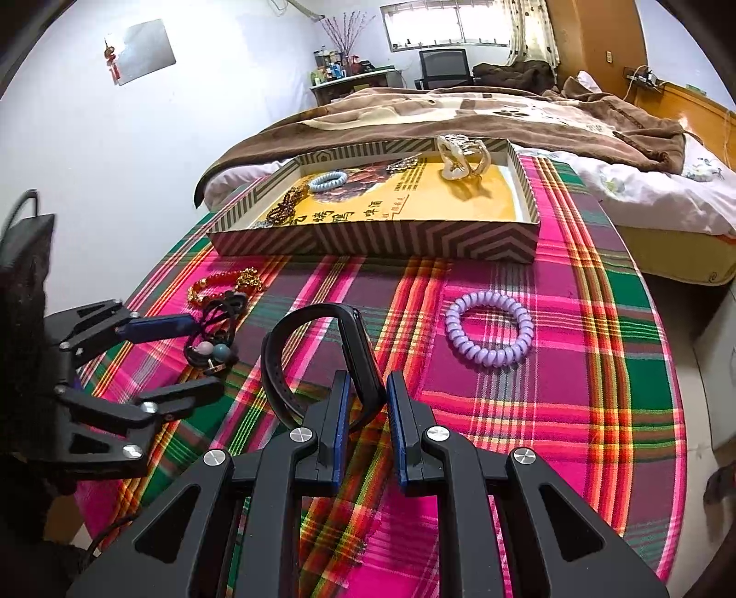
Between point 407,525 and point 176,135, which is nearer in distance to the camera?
point 407,525

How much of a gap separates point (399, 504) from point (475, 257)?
6.63 inches

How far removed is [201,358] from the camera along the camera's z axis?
0.556 feet

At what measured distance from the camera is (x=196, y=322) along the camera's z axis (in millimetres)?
181

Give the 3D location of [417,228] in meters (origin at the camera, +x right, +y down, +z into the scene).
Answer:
(0.036, -0.056, 0.191)

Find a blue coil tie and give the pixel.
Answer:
(327,180)

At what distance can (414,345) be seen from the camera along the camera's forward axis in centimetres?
16.1

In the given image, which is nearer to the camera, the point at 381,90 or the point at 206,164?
the point at 206,164

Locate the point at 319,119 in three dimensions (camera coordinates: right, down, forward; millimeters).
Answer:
(-158, -651, 807)

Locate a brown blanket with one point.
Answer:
[506, 115]

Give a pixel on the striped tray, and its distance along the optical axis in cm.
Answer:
[376, 239], 21.2 cm

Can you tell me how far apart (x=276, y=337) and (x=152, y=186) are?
4.946 ft

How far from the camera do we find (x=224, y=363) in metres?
0.175

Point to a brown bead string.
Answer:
(285, 208)

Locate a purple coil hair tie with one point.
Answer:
[489,335]

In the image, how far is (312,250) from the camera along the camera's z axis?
245 millimetres

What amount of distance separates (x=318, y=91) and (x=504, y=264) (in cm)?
273.6

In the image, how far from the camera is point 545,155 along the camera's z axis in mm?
430

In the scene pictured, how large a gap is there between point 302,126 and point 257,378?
36.07 inches

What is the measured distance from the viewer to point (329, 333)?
182 mm

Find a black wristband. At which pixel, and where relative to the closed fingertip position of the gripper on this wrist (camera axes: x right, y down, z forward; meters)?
[299,353], offset (-0.043, -0.008, 0.047)

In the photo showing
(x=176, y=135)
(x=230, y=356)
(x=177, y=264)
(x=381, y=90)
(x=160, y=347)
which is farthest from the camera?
(x=381, y=90)

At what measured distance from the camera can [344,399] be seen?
0.324 feet
